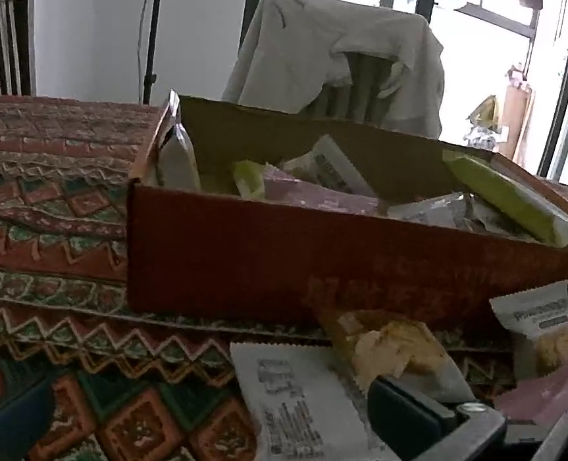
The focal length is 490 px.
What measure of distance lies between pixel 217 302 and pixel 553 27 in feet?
14.022

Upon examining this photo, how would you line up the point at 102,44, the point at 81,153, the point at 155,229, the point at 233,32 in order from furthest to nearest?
the point at 233,32 > the point at 102,44 > the point at 81,153 > the point at 155,229

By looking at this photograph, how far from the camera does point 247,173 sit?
0.386 metres

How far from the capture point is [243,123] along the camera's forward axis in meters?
0.435

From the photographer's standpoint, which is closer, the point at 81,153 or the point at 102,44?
the point at 81,153

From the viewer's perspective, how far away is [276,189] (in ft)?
0.959

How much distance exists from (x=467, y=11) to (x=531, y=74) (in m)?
0.825

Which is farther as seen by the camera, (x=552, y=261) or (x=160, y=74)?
(x=160, y=74)

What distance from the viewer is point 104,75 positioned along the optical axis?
173.4cm

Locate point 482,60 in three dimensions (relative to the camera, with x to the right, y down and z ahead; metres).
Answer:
(1.670, -1.400, 3.666)

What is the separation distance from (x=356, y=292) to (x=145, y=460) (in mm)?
135

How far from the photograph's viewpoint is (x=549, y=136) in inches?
92.31

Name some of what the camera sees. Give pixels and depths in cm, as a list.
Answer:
- white cookie packet (538, 333): 24.1 cm
- red cardboard box (347, 275): 24.5 cm
- cracker packet (394, 347): 21.3 cm
- pink packet (565, 392): 20.9 cm

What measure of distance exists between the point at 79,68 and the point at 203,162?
1.407 meters

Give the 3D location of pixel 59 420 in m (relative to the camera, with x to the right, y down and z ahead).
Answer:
(-0.087, 0.075, 0.169)

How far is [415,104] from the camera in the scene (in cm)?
121.3

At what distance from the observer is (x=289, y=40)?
1.176 metres

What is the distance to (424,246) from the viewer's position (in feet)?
0.795
